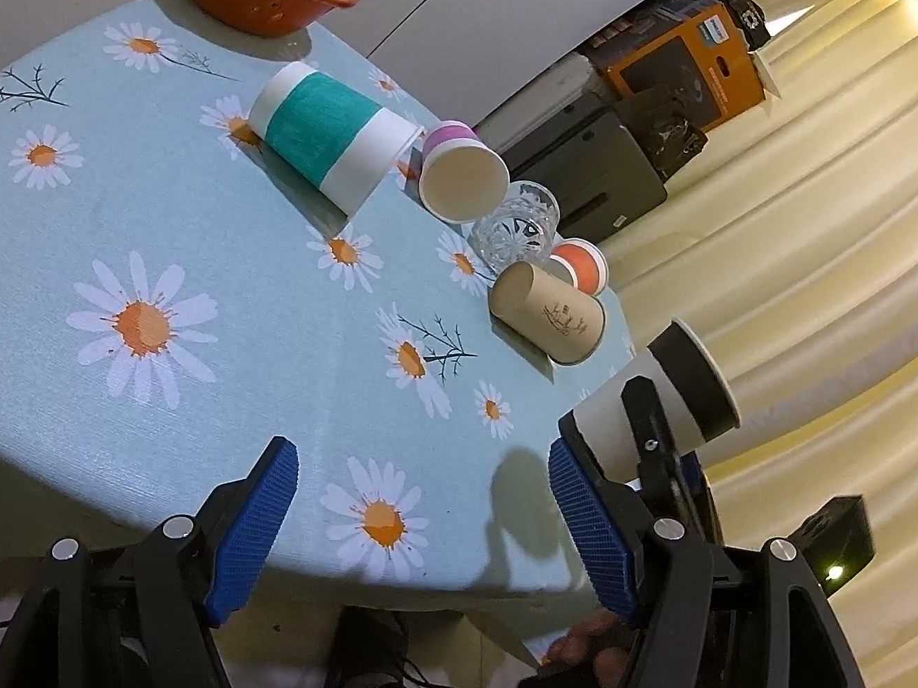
(1) From the camera's view, is it untrue that the teal-banded white paper cup seen at x=321, y=127 is not to the left of the pink cup seen at x=464, y=180?
Solution: Yes.
(2) If the brown paper cup seen at x=549, y=312 and the teal-banded white paper cup seen at x=321, y=127 were packed into a tray keeping their left-to-right order from the photo, which end would the teal-banded white paper cup seen at x=321, y=127 go in, right or left?
Solution: Left.
(3) Suppose the lens is sharp at the distance of the teal-banded white paper cup seen at x=321, y=127. Is the pink cup seen at x=464, y=180 blurry from being in front of the focus or behind the focus?
Solution: Behind the focus.
(4) A robot reported the teal-banded white paper cup seen at x=321, y=127 as the less distant object compared with the pink cup seen at x=464, y=180. Was that report accurate?
Solution: Yes.
